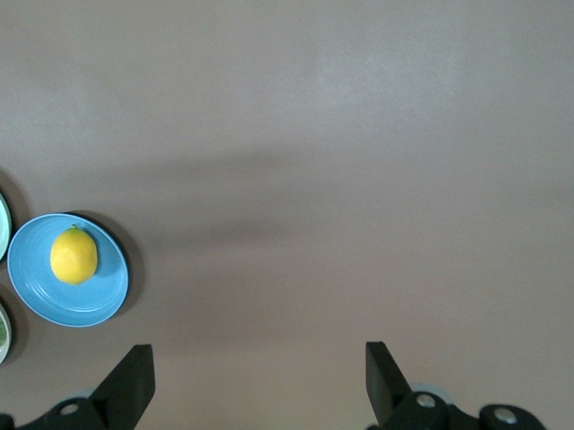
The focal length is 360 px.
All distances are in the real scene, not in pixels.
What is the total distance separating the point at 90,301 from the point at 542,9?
0.802m

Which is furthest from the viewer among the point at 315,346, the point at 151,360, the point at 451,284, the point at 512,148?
the point at 315,346

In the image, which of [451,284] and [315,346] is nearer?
[451,284]

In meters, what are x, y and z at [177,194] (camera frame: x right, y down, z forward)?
(-0.172, -0.032, 0.565)

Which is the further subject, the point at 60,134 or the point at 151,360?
the point at 60,134

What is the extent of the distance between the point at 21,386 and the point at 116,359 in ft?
0.664

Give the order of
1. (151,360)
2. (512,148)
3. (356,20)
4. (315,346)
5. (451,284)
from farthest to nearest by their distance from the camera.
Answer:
(315,346) → (451,284) → (512,148) → (356,20) → (151,360)

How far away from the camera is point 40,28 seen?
0.514 meters

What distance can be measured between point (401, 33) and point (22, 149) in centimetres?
59.3

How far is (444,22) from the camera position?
49.0 cm

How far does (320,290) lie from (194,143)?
308 mm

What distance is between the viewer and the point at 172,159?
0.552 m

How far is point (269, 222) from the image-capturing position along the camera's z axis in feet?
1.870

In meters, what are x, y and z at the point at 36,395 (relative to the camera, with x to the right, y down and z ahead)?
(-0.475, 0.343, 0.674)

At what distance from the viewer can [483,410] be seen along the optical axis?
99mm

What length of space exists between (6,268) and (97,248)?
179 mm

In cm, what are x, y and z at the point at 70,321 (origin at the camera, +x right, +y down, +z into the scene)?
(-36.6, 18.0, 60.1)

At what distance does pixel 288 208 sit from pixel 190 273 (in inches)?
7.75

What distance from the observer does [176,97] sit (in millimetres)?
529

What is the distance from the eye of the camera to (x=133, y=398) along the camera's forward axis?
128mm

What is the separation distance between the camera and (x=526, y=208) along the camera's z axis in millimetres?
548

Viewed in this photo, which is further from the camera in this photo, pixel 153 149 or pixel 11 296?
pixel 11 296

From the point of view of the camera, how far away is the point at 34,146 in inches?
21.86
